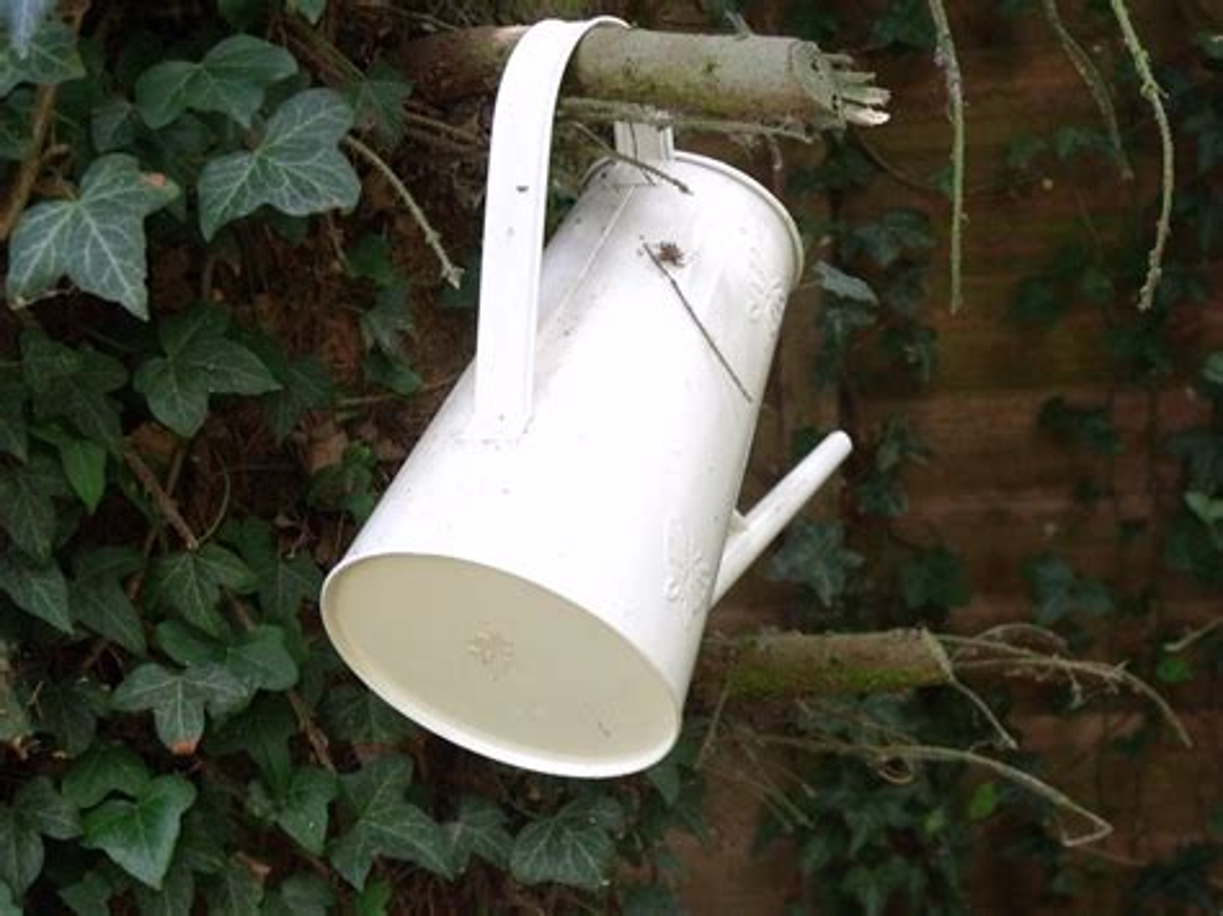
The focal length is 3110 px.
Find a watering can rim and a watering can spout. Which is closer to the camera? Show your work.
Watering can rim: pixel (481, 739), depth ≈ 131.0 cm
Watering can spout: pixel (777, 509), depth ≈ 145.2 cm
Depths: 131.0 < 145.2
Closer to the camera: watering can rim
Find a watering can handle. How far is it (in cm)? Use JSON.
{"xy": [527, 218], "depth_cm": 121.2}
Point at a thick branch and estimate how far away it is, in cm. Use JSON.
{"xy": [666, 73], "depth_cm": 131.5}
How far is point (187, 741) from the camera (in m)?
1.37
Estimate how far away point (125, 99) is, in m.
1.34
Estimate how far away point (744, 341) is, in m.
1.32
